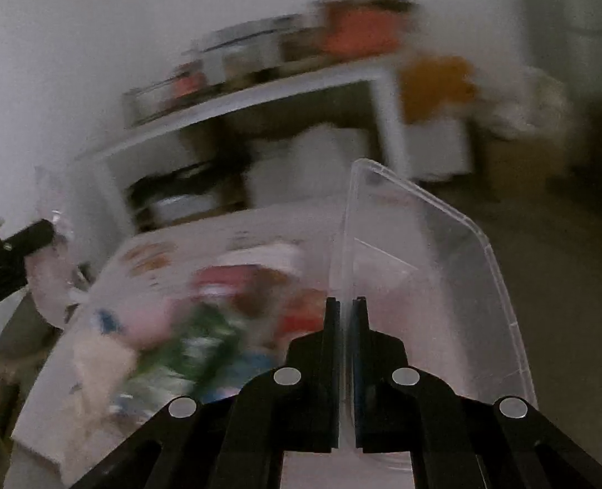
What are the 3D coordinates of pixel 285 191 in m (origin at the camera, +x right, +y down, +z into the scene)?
(-0.069, -0.223, 1.449)

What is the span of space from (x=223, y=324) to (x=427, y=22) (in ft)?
6.391

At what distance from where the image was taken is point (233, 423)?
67 mm

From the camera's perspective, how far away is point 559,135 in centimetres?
122.8

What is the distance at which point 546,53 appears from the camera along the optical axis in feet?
4.157

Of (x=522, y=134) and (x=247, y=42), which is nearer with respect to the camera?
(x=247, y=42)

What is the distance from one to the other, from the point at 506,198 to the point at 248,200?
3.678 feet

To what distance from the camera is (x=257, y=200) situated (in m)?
1.381

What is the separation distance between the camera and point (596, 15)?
844mm

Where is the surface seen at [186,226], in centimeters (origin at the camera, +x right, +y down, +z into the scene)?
(-27.1, -3.9, 77.5)

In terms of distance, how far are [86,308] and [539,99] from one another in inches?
78.84

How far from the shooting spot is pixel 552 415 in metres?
0.535

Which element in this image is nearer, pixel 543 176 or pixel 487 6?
pixel 543 176

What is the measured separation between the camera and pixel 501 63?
61.81 inches

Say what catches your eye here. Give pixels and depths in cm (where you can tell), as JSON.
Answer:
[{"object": "green wrapper", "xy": [197, 345], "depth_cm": 32.1}, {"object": "clear plastic container", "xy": [425, 283]}]

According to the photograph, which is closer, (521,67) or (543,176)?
(543,176)

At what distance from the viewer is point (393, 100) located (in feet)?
2.628

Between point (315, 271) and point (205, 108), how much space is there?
0.687m
